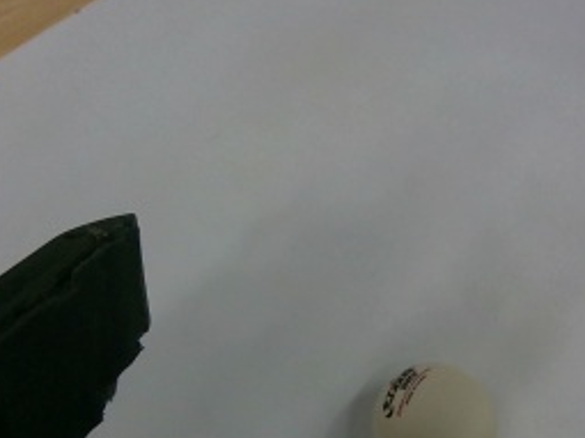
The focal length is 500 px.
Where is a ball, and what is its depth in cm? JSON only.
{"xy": [432, 425], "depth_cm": 14.8}
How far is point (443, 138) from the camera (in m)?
0.247
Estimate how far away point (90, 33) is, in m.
0.297
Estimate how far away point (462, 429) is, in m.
0.149
